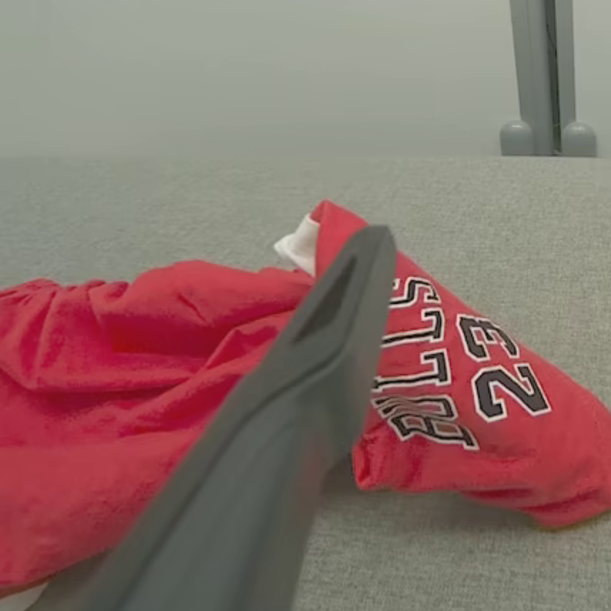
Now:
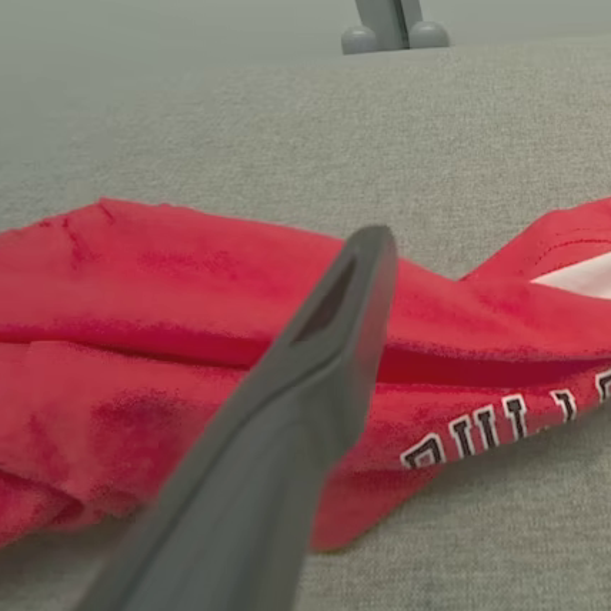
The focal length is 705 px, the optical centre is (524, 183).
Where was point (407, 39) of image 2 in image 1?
[559, 136]
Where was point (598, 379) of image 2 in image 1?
out of view
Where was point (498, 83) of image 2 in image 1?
out of view
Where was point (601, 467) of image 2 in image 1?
out of view
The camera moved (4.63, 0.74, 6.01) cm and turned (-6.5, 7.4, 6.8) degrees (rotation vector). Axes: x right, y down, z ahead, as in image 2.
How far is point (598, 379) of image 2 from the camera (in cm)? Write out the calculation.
Same point in image 1: out of view, so can't triangulate
Depth ≈ 17.1 cm
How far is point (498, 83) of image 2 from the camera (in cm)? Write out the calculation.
Same point in image 1: out of view, so can't triangulate
Depth ≈ 36.4 cm
